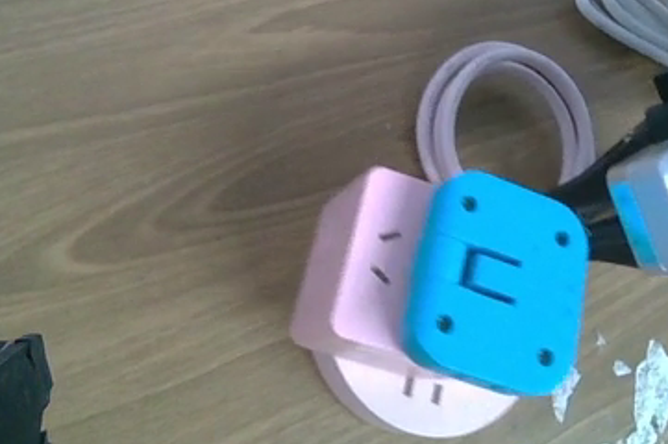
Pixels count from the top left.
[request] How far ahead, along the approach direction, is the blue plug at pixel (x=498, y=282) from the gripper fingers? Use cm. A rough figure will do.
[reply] Approximately 11 centimetres
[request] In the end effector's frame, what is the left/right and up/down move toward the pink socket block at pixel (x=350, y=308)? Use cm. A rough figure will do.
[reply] 1 centimetre to the left and 8 centimetres down
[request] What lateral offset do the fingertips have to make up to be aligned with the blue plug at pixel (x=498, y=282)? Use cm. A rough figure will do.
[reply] 4 centimetres to the right
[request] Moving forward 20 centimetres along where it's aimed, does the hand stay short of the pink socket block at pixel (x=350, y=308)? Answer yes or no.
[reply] No
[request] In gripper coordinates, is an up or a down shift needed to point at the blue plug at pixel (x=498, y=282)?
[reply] Down
